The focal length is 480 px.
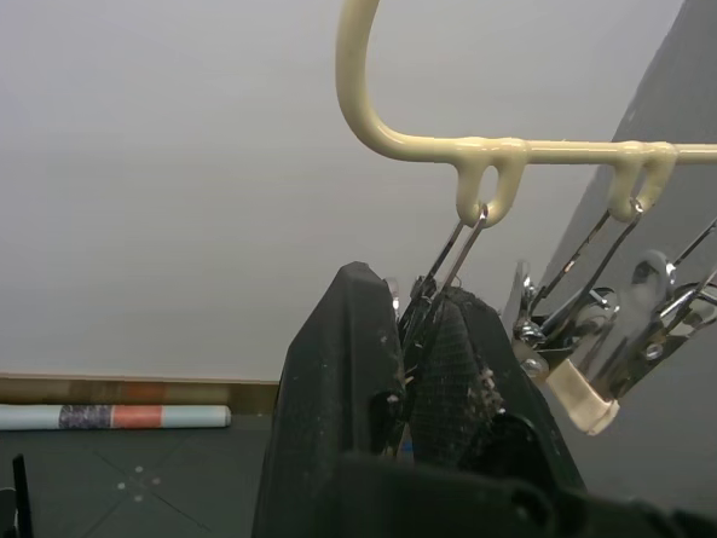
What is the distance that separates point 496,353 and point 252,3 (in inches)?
23.75

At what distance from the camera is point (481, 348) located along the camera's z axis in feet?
0.24

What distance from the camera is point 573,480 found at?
6.5 centimetres

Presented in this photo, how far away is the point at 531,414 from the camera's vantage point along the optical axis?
2.59 inches

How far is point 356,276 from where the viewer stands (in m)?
0.09

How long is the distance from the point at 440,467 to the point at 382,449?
14mm

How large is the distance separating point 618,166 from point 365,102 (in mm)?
67

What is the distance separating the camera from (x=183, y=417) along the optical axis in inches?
36.39

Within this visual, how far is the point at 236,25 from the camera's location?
0.57m

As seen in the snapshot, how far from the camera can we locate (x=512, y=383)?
6.9 centimetres

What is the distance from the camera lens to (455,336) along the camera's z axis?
0.08m

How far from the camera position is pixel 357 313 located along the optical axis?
0.246 ft

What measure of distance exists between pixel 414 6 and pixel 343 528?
64.5cm

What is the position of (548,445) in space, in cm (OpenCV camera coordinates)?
(2.6, 2.4, 6.5)

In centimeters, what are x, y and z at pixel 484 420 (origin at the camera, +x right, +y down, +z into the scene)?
(1.7, 2.1, 6.6)

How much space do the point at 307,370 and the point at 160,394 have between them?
0.95m

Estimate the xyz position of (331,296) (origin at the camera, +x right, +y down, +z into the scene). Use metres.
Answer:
(-0.005, 0.005, 0.084)
